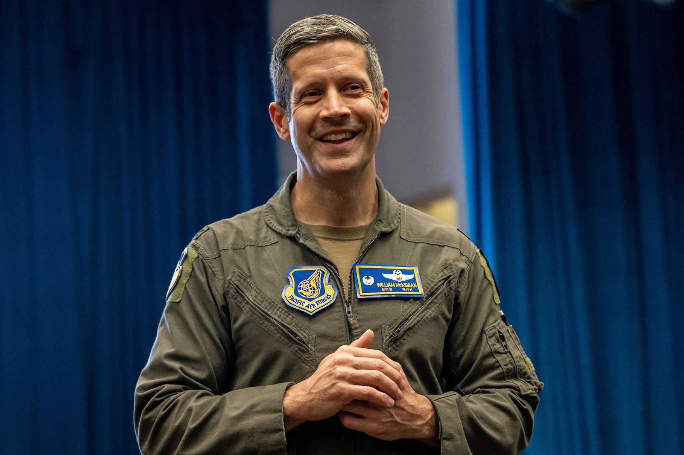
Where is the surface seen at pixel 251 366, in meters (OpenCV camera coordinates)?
(-0.14, 0.22, 1.33)

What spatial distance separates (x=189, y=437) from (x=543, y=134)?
13.9ft

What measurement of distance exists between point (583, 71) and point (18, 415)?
12.5 ft

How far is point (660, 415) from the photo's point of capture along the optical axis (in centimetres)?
502

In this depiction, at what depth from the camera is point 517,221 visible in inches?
194

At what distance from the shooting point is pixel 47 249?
4.79 metres

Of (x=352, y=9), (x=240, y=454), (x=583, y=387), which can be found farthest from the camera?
(x=352, y=9)

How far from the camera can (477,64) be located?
5.09m

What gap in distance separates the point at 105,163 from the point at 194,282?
376 cm

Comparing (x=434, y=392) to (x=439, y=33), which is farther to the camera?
(x=439, y=33)

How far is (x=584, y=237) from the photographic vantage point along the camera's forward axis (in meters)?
5.13

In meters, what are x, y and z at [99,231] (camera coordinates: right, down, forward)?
(-1.37, 0.03, 4.87)

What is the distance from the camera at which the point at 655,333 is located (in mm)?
5095

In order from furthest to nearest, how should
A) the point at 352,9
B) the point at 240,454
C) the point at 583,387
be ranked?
the point at 352,9, the point at 583,387, the point at 240,454

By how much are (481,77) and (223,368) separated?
398cm

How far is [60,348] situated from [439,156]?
2.65m

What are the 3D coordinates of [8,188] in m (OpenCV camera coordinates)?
(-1.85, -0.21, 4.79)

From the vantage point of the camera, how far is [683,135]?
5358 mm

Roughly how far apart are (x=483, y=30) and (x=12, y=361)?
10.6 feet

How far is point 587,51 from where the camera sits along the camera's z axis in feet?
17.3

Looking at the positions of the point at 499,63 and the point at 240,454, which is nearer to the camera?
the point at 240,454

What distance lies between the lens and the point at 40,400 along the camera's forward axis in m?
4.63

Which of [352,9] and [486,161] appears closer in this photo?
[486,161]
